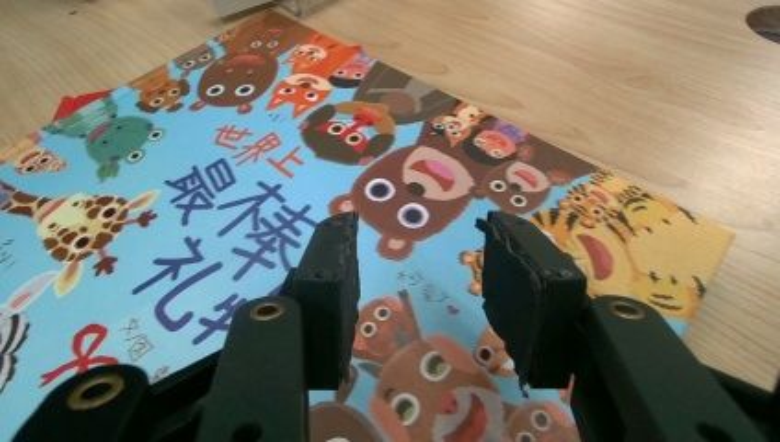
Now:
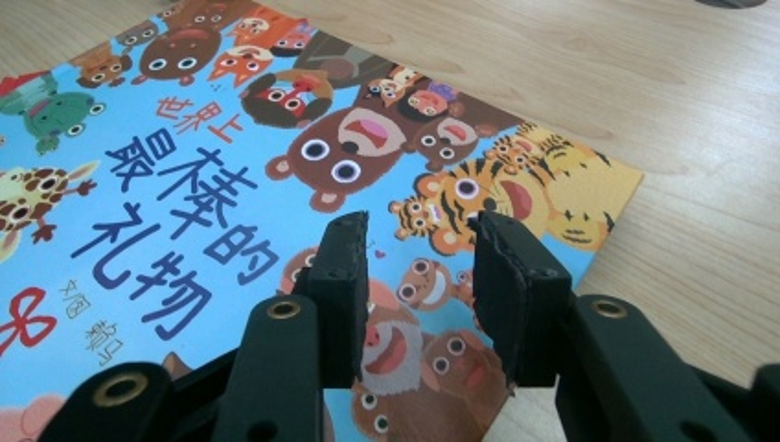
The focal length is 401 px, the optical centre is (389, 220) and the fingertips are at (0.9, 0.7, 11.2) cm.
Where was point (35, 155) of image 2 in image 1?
[96, 181]
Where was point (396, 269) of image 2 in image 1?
[471, 328]
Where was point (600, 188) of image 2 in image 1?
[686, 248]
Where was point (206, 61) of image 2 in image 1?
[264, 89]
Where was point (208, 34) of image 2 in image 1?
[265, 60]
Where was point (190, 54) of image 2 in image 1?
[247, 81]
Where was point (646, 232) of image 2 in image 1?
[738, 298]
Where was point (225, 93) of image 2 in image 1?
[284, 123]
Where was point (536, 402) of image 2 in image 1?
out of view
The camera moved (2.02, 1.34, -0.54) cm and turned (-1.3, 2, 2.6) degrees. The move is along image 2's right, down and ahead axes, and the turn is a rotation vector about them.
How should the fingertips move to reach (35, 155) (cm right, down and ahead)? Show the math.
Match in image 1: (96, 181)
Lens distortion: small
With the camera's turn undone = (96, 181) rotated by (1.3, -2, -2.6) degrees = (72, 185)
Parallax in x = 72 − 35 = 37 px
Pixels from centre = 72 − 389 = -317 px
Depth = (focal length × move right − pixels from centre × move ahead) / parallax = (401 × 2.02 − (-317) × (-0.54)) / 37 = (810.02 − 171.18) / 37 = 638.84 / 37 = 17.3 cm
Right of the camera = (x − centre x) × depth / focal length = (35 − 389) × 17.3 / 401 = -15.3 cm
Down from the camera = (y − centre y) × depth / focal length = (155 − 220) × 17.3 / 401 = -2.8 cm
From the fingertips = (right, down, depth) − fingertips = (-15.3, -2.8, 17.3) − (0.9, 0.7, 11.2) = (-16.2, -3.5, 6.1) cm
Is that point where the fingertips would close? no
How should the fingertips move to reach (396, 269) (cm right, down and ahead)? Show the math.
Match in image 1: (471, 328)
Lens distortion: small
With the camera's turn undone = (471, 328) rotated by (1.3, -2, -2.6) degrees = (461, 314)
Parallax in x = 461 − 396 = 65 px
Pixels from centre = 461 − 389 = 72 px
Depth = (focal length × move right − pixels from centre × move ahead) / parallax = (401 × 2.02 − 72 × (-0.54)) / 65 = (810.02 − (-38.88)) / 65 = 848.9 / 65 = 13.1 cm
Right of the camera = (x − centre x) × depth / focal length = (396 − 389) × 13.1 / 401 = 0.2 cm
Down from the camera = (y − centre y) × depth / focal length = (269 − 220) × 13.1 / 401 = 1.6 cm
From the fingertips = (right, down, depth) − fingertips = (0.2, 1.6, 13.1) − (0.9, 0.7, 11.2) = (-0.7, 0.9, 1.9) cm
Is that point where the fingertips would close? maybe
